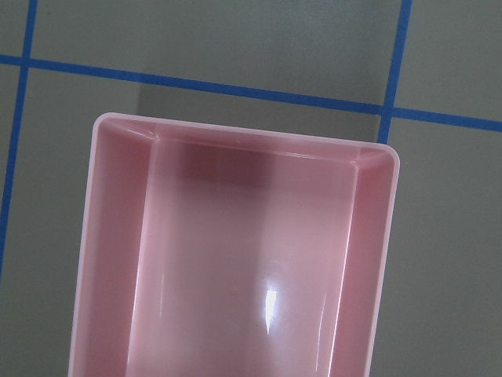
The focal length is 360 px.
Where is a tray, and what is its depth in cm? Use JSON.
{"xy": [234, 249], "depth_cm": 39.4}
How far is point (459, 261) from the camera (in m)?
0.37
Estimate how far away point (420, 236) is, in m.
0.38
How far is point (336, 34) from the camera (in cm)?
37.7
